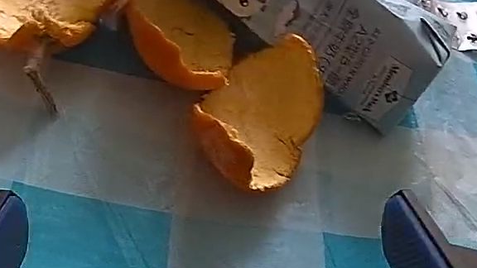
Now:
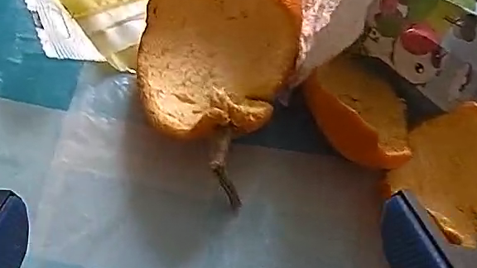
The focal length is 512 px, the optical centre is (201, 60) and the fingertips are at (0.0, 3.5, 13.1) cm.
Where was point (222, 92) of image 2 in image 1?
[47, 10]
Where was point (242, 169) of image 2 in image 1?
[66, 84]
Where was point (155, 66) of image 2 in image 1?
out of view
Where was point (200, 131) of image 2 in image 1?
[20, 40]
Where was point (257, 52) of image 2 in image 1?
out of view
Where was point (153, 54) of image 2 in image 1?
out of view
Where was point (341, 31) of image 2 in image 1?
out of view
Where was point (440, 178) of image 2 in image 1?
[264, 110]
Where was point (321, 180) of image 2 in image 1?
[141, 99]
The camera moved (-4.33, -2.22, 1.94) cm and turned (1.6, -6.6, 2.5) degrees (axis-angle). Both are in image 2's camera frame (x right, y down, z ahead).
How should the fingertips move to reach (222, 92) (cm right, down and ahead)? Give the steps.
In image 1: (47, 10)
Lens distortion: small
With the camera's turn undone = (47, 10) rotated by (-1.6, 6.6, -2.5) degrees = (108, 31)
Disparity in x = 108 - 222 = -114 px
Pixels from centre = 108 - 201 = -93 px
Depth = (focal length × move right - pixels from centre × move ahead) / disparity = (512 × (-4.33) - (-93) × 1.94) / (-114) = (-2216.96 - (-180.42)) / (-114) = -2036.54 / (-114) = 17.9 cm
Right of the camera = (x - centre x) × depth / focal length = (222 - 201) × 17.9 / 512 = 0.7 cm
Down from the camera = (y - centre y) × depth / focal length = (92 - 60) × 17.9 / 512 = 1.1 cm
From the fingertips = (right, down, depth) - fingertips = (0.7, 1.1, 17.9) - (0.0, 3.5, 13.1) = (0.7, -2.4, 4.8) cm
Is that point where the fingertips would close? no
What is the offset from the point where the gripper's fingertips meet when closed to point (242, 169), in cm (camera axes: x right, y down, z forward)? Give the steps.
In image 1: (66, 84)
Lens distortion: small
With the camera's turn undone = (66, 84) rotated by (-1.6, 6.6, -2.5) degrees = (129, 102)
Disparity in x = 129 - 242 = -113 px
Pixels from centre = 129 - 201 = -72 px
Depth = (focal length × move right - pixels from centre × move ahead) / disparity = (512 × (-4.33) - (-72) × 1.94) / (-113) = (-2216.96 - (-139.68)) / (-113) = -2077.28 / (-113) = 18.4 cm
Right of the camera = (x - centre x) × depth / focal length = (242 - 201) × 18.4 / 512 = 1.5 cm
Down from the camera = (y - centre y) × depth / focal length = (169 - 60) × 18.4 / 512 = 3.9 cm
From the fingertips = (right, down, depth) - fingertips = (1.5, 3.9, 18.4) - (0.0, 3.5, 13.1) = (1.5, 0.4, 5.3) cm
Is that point where the fingertips would close? no
